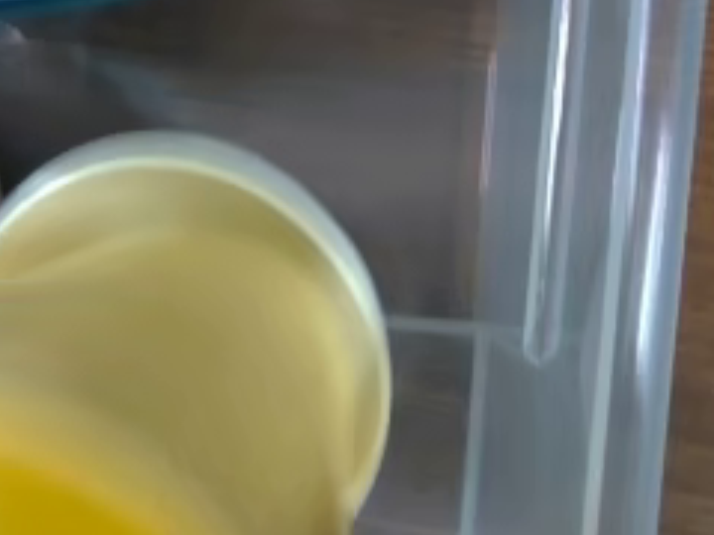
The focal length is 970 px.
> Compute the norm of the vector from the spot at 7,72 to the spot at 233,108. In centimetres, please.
6.3
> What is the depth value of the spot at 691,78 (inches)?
9.4
